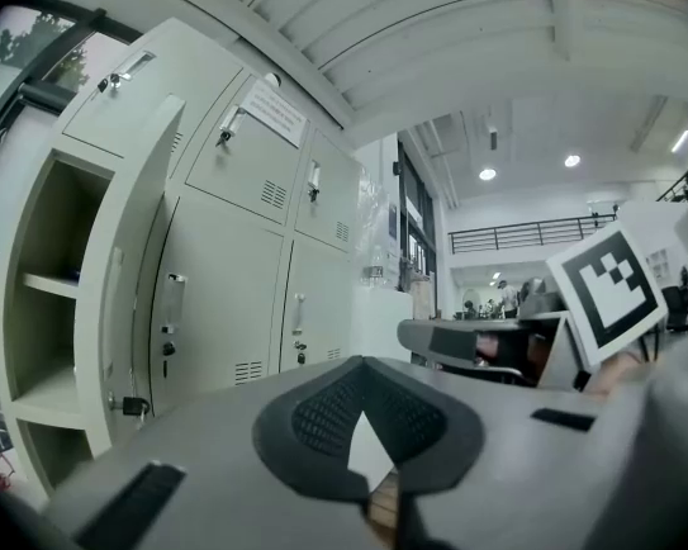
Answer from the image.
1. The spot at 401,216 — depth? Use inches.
127.6 inches.
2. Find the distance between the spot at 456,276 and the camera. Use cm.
603.2 centimeters.
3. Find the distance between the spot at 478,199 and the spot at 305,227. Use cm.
729.1 centimeters.
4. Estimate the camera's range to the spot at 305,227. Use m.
0.562 meters.
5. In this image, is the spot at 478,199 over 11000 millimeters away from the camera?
No.
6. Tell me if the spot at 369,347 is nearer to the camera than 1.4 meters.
Yes.
